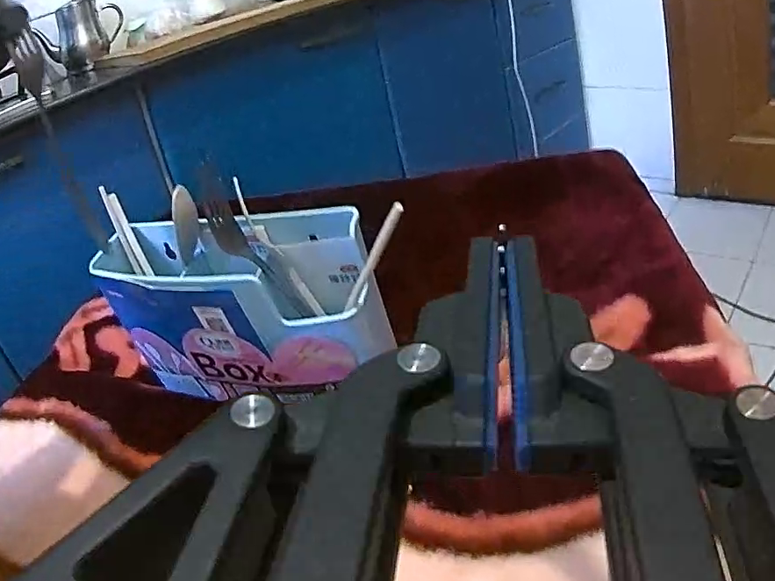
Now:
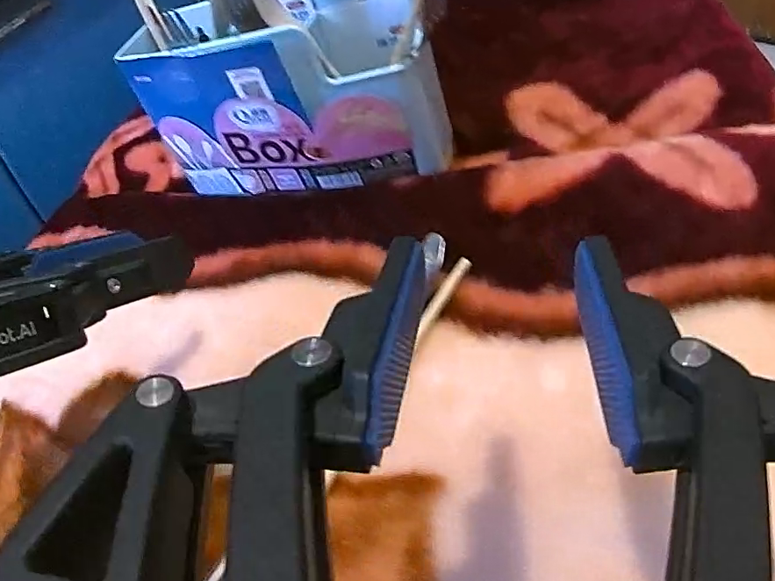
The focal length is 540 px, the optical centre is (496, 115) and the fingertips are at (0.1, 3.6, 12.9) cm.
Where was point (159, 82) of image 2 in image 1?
[129, 300]
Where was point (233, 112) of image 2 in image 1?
[199, 338]
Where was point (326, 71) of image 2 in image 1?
[282, 313]
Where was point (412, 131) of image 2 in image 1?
[359, 363]
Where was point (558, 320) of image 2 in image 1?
[487, 541]
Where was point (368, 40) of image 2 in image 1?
[320, 275]
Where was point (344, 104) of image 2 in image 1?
[299, 343]
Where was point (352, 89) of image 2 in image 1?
[305, 330]
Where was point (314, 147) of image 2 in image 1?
[273, 373]
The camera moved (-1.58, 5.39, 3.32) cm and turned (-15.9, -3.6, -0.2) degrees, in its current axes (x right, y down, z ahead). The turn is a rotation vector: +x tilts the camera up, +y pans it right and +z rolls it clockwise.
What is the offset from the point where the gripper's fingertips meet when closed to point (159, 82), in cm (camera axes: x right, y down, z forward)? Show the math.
In image 1: (129, 300)
Lens distortion: too large to triangulate
Estimated depth: about 26.3 cm
Right of the camera: about -19.2 cm
Down from the camera: about -1.8 cm
From the fingertips = (right, down, depth) - fingertips = (-19.2, -1.8, 26.3) - (0.1, 3.6, 12.9) = (-19.3, -5.4, 13.4) cm
Between the fingers? no
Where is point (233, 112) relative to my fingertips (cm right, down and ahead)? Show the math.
In image 1: (199, 338)
Lens distortion: too large to triangulate
Estimated depth: about 27.0 cm
Right of the camera: about -14.4 cm
Down from the camera: about -0.1 cm
From the fingertips = (right, down, depth) - fingertips = (-14.4, -0.1, 27.0) - (0.1, 3.6, 12.9) = (-14.5, -3.7, 14.1) cm
Between the fingers? no
